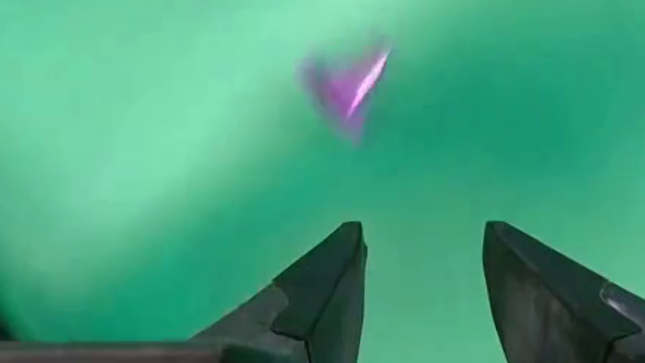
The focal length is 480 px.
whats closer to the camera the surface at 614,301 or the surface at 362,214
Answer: Looks like the surface at 614,301.
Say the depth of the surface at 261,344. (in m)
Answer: Approximately 0.059 meters.
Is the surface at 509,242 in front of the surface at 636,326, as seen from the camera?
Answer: No.
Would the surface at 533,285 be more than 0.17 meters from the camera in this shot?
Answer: No.
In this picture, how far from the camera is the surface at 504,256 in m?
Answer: That's 0.089 meters.
